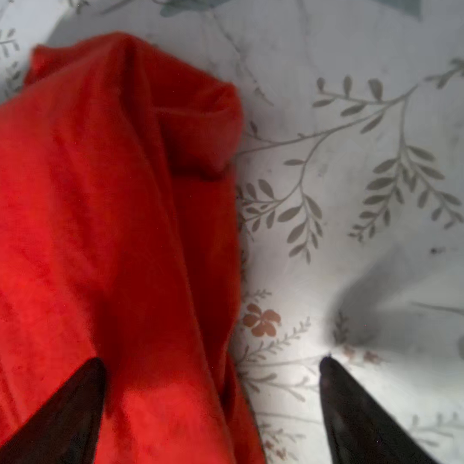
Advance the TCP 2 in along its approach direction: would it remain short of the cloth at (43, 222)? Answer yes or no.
No

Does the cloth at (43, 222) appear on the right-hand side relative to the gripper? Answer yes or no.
No

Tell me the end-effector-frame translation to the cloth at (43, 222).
Left 2.1 in, up 1.7 in, forward 0.8 in

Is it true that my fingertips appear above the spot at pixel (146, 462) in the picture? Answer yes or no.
Yes

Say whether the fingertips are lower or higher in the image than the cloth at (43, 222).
Lower

